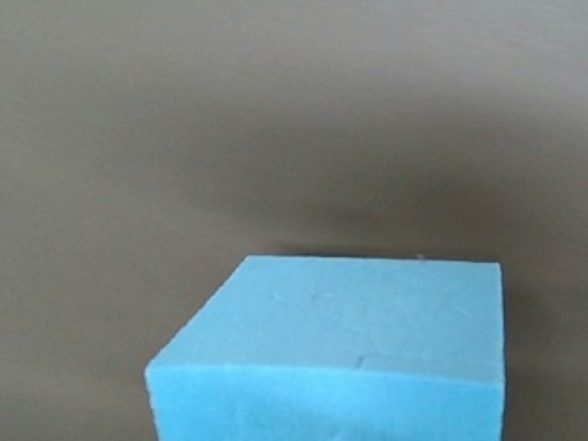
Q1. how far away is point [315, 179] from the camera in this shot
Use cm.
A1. ~19.3 centimeters

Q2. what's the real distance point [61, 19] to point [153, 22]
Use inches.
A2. ~1.0 inches

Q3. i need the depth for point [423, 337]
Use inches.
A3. ~5.2 inches

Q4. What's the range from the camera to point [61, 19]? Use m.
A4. ~0.199 meters

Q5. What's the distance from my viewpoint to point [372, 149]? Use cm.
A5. ~18.7 centimeters

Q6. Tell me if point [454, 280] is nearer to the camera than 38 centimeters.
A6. yep

